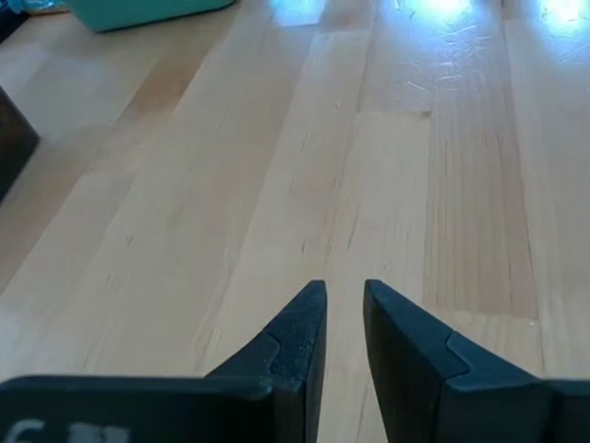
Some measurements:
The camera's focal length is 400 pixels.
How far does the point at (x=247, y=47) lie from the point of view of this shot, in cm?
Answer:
Around 34.0 cm.
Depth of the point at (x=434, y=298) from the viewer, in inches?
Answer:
Maybe 6.9 in.
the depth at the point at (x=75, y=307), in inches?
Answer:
Roughly 8.6 in.
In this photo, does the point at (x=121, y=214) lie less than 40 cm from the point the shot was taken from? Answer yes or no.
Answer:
Yes
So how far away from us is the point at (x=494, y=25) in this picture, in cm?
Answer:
Around 28.3 cm.
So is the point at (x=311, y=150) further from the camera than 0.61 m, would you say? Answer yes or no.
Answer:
No
